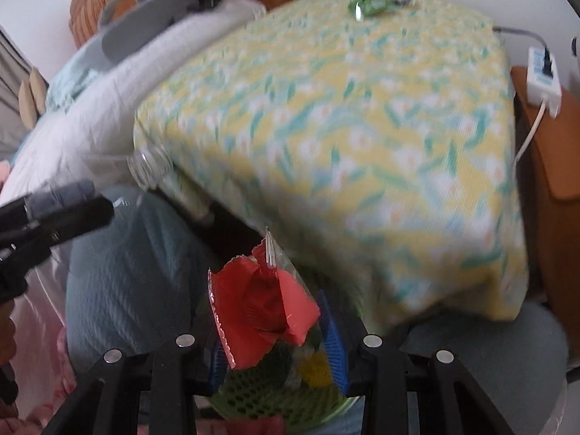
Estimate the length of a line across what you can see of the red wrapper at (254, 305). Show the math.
True size ≈ 3.7 cm
Edge pixels: (227, 263), (276, 340)
Apparent size = √((276 − 227)² + (340 − 263)²) = 91 px
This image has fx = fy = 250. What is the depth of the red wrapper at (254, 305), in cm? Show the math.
Distance = focal length × true size / apparent size = 250 × 3.7 / 91 = 10.2 cm
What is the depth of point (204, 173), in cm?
27.7
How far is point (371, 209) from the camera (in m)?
0.129
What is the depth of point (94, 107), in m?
0.254
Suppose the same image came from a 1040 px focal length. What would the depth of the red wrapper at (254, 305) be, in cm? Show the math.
Distance = focal length × true size / apparent size = 1040 × 3.7 / 91 = 42.3 cm
